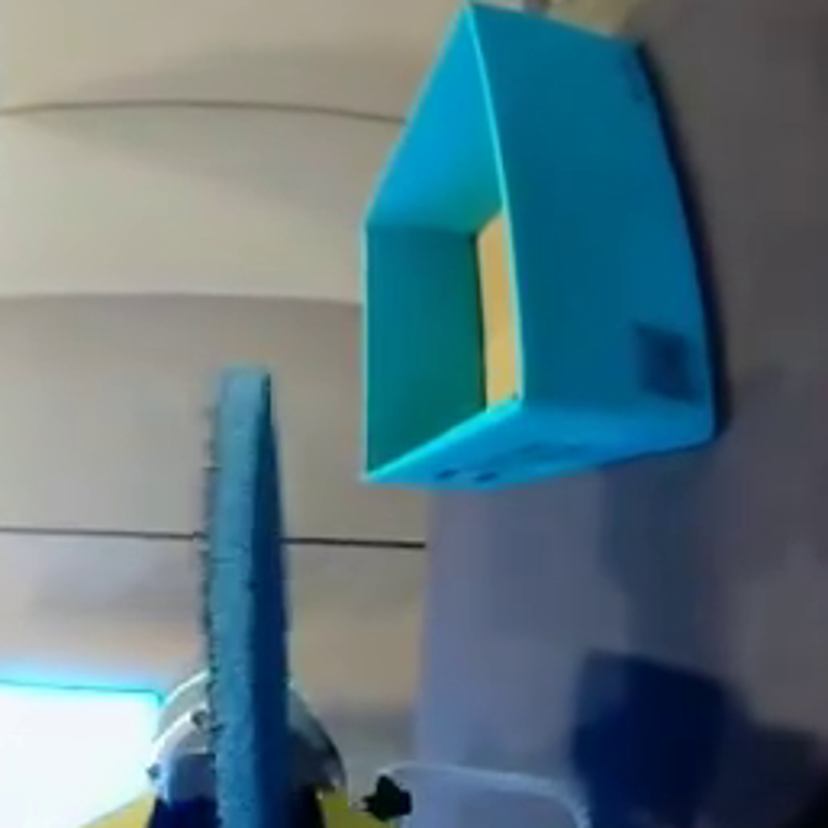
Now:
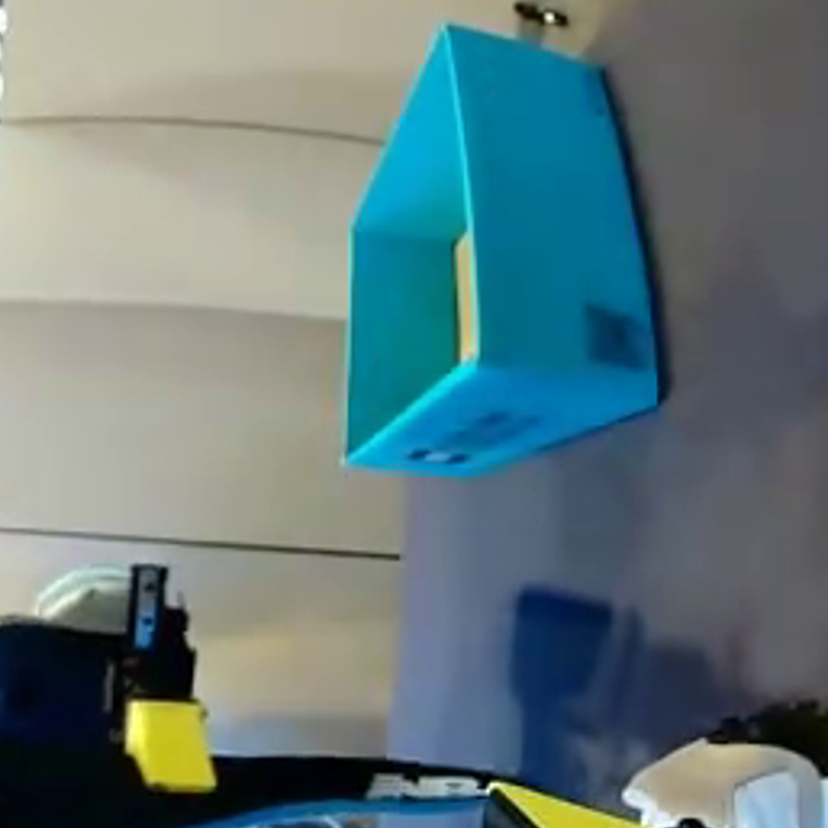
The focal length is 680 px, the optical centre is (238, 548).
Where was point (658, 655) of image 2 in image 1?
[717, 722]
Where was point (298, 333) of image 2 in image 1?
[309, 317]
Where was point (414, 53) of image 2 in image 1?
[428, 29]
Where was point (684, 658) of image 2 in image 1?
[734, 721]
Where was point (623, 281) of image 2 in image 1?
[675, 296]
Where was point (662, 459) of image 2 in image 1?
[716, 498]
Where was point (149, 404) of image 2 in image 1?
[160, 396]
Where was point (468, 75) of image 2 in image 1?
[496, 59]
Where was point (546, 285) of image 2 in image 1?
[593, 304]
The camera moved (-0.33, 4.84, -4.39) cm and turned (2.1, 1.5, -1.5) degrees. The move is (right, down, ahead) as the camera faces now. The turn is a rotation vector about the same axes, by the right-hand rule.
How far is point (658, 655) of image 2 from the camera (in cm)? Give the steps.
Same point in image 1: (717, 722)
Lens distortion: too large to triangulate
Estimated depth ≈ 37.3 cm
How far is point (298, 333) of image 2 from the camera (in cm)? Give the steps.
Same point in image 1: (309, 317)
Lens distortion: too large to triangulate
Estimated depth ≈ 184.2 cm
